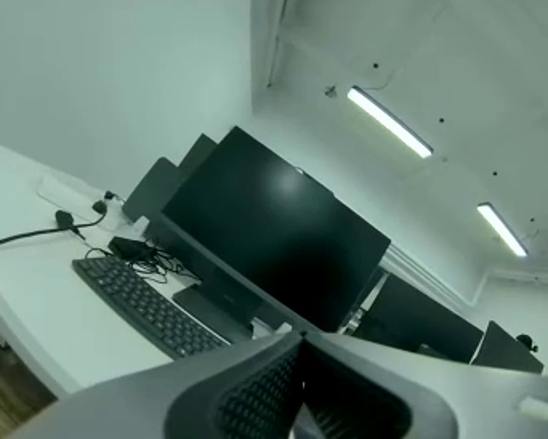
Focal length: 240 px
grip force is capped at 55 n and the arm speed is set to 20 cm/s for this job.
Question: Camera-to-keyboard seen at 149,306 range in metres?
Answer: The camera is 0.38 m from the keyboard seen at 149,306.

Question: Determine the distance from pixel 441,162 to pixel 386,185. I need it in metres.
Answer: Just about 0.93 m.

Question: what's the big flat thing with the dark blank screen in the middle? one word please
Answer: monitor

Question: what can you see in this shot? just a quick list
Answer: monitors, a keyboard, cables, a white desk, ceiling lights, gripper

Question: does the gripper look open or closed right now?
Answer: it looks closed or nearly closed, with the two dark jaws close together at the bottom.

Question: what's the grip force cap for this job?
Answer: 55 n

